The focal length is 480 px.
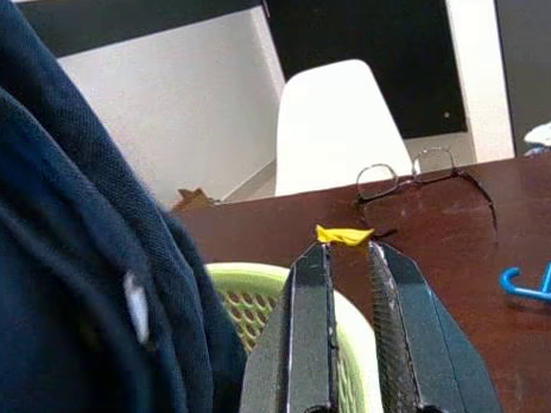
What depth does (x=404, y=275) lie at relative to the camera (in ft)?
0.293

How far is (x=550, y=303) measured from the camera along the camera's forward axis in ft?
1.014

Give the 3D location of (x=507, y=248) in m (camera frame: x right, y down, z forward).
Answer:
(0.193, 0.035, 0.389)

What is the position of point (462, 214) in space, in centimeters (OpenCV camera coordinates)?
(18.7, 0.8, 47.0)

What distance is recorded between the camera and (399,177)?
0.613 m

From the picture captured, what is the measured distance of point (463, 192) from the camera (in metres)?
0.515

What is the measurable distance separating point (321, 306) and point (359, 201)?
512 millimetres

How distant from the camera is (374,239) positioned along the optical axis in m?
0.484

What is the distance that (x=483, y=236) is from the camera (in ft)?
1.373

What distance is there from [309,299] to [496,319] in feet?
0.904

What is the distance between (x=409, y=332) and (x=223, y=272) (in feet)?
0.822

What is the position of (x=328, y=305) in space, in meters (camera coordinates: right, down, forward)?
(0.009, 0.017, 0.082)

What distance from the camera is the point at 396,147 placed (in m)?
1.136

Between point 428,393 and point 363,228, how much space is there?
1.488 ft

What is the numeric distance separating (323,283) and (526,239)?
0.367m

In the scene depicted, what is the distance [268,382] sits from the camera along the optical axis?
72 mm

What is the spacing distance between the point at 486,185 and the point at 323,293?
0.482 m

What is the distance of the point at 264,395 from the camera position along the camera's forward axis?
7.1 centimetres
